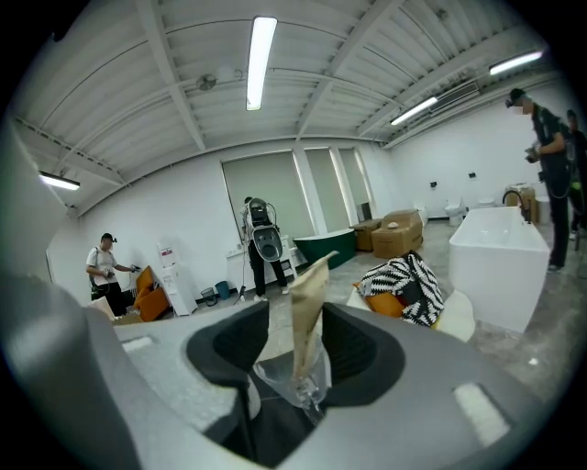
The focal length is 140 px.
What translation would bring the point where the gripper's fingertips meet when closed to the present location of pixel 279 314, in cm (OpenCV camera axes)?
(-16.6, 91.7, 144.5)

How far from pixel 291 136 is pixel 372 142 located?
109.85 inches

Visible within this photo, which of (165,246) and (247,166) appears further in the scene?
(247,166)

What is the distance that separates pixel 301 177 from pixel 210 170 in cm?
192.1

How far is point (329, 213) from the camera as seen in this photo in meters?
3.169

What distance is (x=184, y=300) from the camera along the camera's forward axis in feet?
6.186

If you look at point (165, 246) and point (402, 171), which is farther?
point (402, 171)

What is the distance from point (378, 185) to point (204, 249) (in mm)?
4564

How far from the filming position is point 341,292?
5.460 feet

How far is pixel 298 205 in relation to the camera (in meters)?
3.039

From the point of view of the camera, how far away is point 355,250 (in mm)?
2829

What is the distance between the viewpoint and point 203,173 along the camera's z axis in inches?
90.91

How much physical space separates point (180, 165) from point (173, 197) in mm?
666

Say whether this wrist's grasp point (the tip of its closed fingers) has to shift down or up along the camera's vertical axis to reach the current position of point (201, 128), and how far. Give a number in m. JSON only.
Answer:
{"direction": "up", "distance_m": 1.841}

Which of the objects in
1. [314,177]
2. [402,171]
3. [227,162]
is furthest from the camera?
[402,171]

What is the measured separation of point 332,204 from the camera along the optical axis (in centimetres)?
319.7

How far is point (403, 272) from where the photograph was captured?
30.74 inches

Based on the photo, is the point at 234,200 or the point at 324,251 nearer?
the point at 324,251

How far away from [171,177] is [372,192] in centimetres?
477.6

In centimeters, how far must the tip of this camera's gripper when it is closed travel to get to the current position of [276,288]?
228.8

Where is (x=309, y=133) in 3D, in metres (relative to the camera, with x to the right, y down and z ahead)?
(0.358, -2.261, 2.682)

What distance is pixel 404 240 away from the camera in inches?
68.38

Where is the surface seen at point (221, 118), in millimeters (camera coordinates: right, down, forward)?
(-1177, -1898, 1721)

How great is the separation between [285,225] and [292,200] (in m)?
0.570

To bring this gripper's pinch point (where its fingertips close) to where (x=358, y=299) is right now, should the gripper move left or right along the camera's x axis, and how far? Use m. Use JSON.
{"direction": "right", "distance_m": 0.480}

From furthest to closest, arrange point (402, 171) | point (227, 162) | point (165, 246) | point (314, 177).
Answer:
point (402, 171), point (314, 177), point (227, 162), point (165, 246)

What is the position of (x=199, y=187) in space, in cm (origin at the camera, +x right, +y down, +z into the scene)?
(-181.1, -90.9, 229.9)
